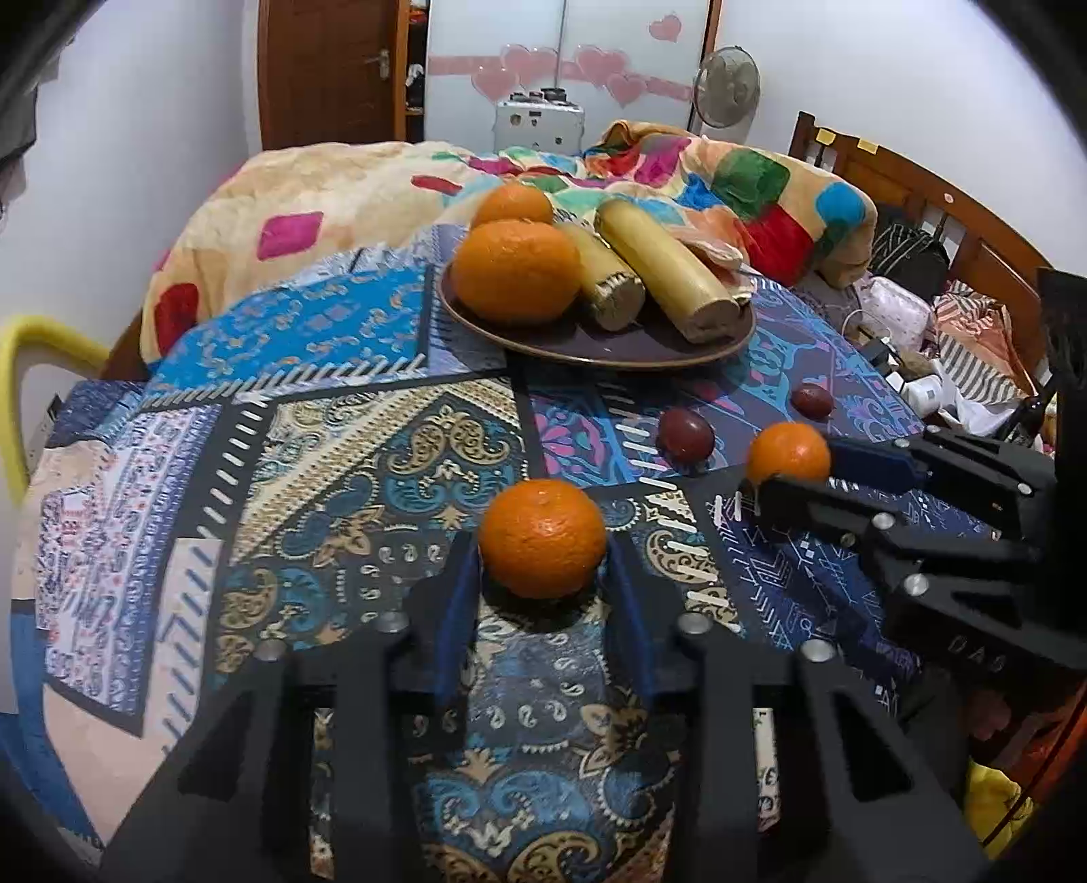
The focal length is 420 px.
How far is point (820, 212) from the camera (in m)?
0.488
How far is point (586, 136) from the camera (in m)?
1.657
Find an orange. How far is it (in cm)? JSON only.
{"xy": [541, 532], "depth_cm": 10.8}
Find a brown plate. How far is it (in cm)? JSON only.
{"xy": [651, 344], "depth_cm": 21.5}
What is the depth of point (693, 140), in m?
0.685
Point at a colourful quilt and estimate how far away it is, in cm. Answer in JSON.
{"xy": [296, 206], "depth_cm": 44.6}
